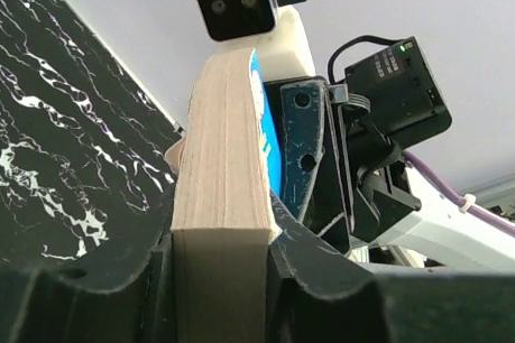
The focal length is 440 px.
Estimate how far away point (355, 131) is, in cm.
31.5
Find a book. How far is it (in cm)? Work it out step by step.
Location: (224, 229)
Opposite edges: (172, 227), (275, 224)
Span in pixels = √((275 - 172)² + (227 - 224)²) = 103 px
True span ≈ 2.3 cm
Depth = focal length · true span / span in pixels = 440 · 2.3 / 103 = 9.8 cm
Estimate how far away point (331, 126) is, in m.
0.233
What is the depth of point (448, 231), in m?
0.368
